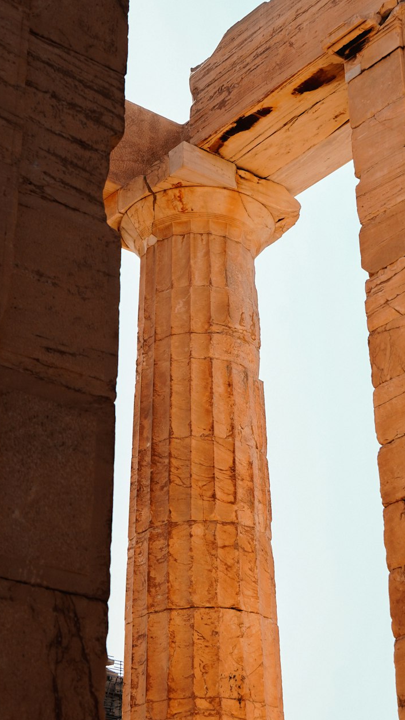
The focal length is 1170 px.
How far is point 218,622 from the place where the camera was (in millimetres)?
11913

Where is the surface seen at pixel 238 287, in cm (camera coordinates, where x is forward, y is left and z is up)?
(1403, -43, 87)

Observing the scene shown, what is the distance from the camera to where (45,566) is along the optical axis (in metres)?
3.25

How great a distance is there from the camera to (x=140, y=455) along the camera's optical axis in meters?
13.2

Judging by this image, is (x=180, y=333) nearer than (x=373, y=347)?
No

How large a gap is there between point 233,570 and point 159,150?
5404mm

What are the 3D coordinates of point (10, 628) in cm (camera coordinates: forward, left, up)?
(312, 51, -71)

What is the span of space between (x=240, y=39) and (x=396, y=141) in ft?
13.6

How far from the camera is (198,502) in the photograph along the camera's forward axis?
1249 centimetres

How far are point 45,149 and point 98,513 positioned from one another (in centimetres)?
117

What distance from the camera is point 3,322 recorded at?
3399 millimetres

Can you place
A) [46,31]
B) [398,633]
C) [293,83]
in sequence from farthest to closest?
[293,83] > [398,633] > [46,31]

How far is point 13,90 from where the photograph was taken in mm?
3678

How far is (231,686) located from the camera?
38.2ft

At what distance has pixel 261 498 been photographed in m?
13.1

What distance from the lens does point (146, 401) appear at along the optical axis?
13.4 m

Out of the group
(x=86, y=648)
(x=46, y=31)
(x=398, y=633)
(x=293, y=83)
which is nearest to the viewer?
(x=86, y=648)

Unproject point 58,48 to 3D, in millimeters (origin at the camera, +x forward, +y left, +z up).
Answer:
(3910, 485, 1048)

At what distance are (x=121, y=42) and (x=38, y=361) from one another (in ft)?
4.40

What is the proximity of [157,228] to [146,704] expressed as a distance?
568cm

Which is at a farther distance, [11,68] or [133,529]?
[133,529]

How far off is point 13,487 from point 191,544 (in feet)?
30.0

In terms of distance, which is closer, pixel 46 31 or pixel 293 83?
pixel 46 31
